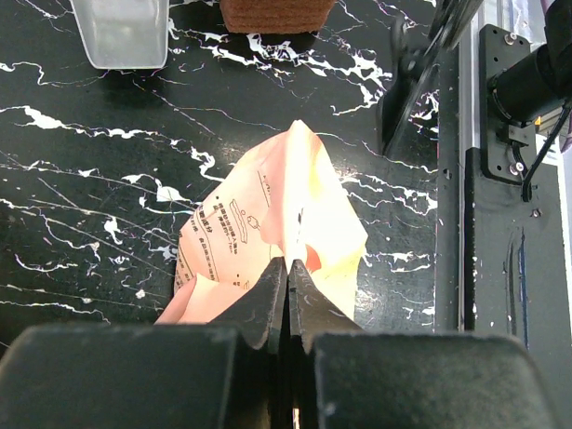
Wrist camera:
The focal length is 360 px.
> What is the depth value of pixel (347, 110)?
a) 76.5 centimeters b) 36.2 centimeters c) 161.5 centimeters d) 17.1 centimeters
b) 36.2 centimeters
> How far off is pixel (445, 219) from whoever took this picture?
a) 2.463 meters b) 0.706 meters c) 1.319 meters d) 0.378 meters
d) 0.378 meters
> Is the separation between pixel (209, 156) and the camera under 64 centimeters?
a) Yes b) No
a) Yes
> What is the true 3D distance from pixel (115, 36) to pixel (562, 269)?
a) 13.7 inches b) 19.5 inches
b) 19.5 inches
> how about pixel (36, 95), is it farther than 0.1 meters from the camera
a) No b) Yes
b) Yes
